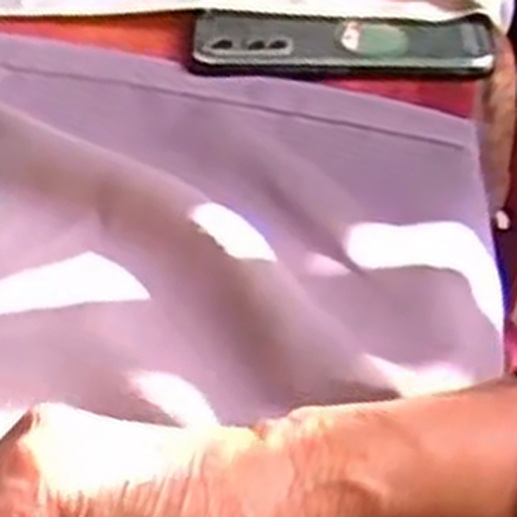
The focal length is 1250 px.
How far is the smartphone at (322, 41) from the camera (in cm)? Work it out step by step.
Opposite edges: (187, 43), (496, 49)
True size parallel to the image plane ≈ 16.8 cm
Size in pixels = √((496 − 187)² + (49 − 43)²) = 309 px
Depth = focal length × true size / size in pixels = 1250 × 16.8 / 309 = 68.0 cm
